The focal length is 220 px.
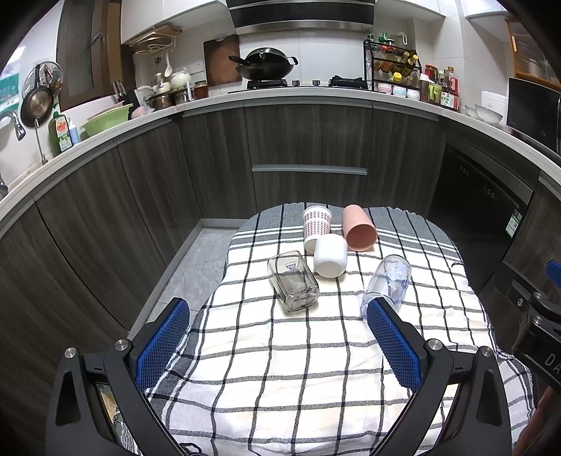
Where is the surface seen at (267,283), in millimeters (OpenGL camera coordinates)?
(-21, -90, -419)

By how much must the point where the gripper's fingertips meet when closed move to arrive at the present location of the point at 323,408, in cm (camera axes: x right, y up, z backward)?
(6.3, -20.1, -9.7)

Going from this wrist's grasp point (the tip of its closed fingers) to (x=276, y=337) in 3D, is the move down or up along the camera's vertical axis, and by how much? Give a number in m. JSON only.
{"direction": "down", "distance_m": 0.128}

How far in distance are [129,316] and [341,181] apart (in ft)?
3.971

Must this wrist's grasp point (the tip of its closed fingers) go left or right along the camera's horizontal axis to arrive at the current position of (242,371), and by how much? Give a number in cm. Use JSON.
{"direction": "left", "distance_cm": 5.3}

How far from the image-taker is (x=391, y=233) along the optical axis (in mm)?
514

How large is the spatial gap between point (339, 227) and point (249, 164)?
72.0 cm

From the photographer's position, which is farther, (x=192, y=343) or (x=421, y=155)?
(x=421, y=155)

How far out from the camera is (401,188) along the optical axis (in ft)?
3.325

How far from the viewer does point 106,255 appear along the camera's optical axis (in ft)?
2.021

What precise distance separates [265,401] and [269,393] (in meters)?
0.014

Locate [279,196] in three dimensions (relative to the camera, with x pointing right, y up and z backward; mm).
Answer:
(7, 230, -1186)

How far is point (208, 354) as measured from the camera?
304 millimetres

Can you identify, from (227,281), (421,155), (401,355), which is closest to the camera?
(401,355)

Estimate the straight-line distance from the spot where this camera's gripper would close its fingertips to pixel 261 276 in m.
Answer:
0.311

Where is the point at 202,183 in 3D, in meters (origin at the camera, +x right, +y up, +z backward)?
(-0.451, 0.328, -1.201)

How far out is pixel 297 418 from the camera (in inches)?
8.56

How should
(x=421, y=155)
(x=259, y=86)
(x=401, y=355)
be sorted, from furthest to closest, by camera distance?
(x=259, y=86) → (x=421, y=155) → (x=401, y=355)

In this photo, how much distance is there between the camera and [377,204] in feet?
3.622

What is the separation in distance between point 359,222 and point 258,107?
77.9 cm

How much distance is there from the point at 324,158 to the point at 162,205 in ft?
2.759

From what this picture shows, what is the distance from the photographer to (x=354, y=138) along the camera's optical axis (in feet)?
2.975

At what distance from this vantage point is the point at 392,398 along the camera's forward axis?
8.58 inches

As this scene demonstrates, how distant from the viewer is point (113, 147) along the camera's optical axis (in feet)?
1.911

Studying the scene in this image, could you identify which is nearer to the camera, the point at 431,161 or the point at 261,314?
the point at 261,314

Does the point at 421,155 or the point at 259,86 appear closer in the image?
the point at 421,155

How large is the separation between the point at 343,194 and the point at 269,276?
0.833 m
